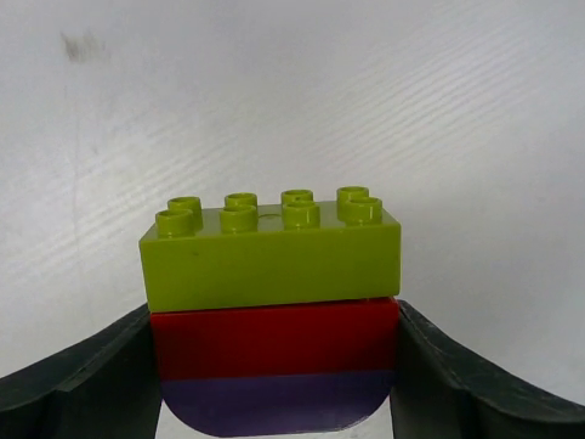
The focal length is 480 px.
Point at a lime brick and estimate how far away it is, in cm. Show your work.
Position in the image: (300, 249)
Edge pixels: (141, 256), (399, 239)
Apparent span = sqrt((399 - 141)**2 + (256 - 239)**2) = 259 px
True span ~ 6.2 cm
Depth = focal length * true span / apparent span = 480 * 6.2 / 259 = 11.5 cm
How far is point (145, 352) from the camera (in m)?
0.119
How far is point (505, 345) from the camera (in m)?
0.229
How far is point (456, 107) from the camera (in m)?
0.216
